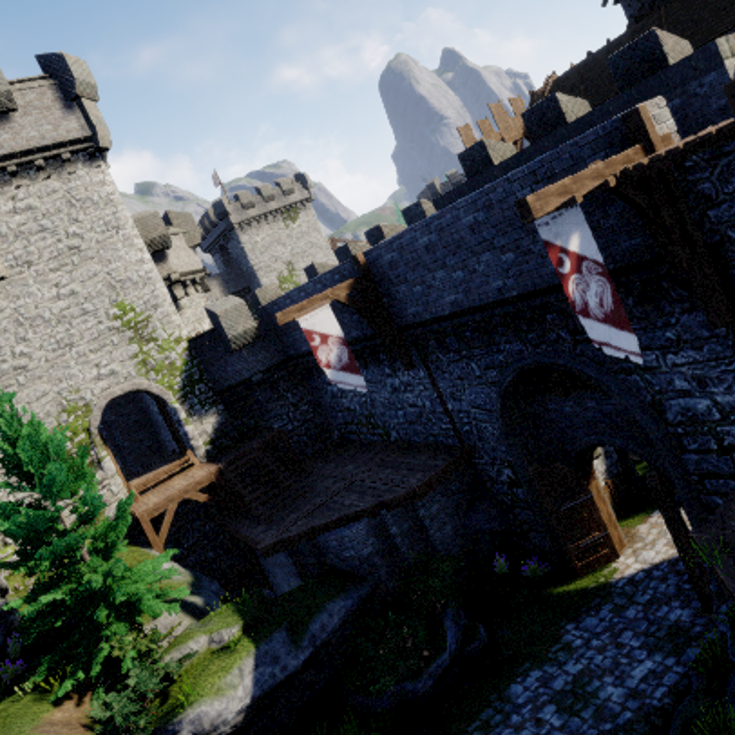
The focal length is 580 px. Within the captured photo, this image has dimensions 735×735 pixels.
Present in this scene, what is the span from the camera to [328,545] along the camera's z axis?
1820cm

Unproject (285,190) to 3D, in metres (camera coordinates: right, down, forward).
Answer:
(-8.94, -19.66, 62.09)

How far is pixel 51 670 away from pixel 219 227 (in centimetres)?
5108

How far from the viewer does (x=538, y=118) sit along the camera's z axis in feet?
50.5

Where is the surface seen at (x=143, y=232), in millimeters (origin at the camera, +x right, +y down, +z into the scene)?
(-10900, -6780, 28280)

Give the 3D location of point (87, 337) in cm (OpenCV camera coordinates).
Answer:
(-1110, -136, 2358)

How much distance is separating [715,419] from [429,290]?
757 cm

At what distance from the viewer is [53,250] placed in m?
23.2

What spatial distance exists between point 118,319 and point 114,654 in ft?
44.1

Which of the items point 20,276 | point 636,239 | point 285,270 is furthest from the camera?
point 285,270

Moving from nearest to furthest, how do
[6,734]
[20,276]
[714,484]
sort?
[714,484] < [6,734] < [20,276]

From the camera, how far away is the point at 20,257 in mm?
22611

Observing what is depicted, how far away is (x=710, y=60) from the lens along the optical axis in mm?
10984

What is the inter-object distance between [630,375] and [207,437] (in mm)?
18302

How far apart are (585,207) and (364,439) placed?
51.8 feet

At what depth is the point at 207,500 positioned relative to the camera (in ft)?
74.5

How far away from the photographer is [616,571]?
16.5m

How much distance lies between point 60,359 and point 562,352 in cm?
1899

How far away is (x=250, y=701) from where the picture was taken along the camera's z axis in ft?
47.2

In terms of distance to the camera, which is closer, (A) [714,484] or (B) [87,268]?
(A) [714,484]

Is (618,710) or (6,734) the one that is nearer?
(618,710)

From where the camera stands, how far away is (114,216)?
24.3m
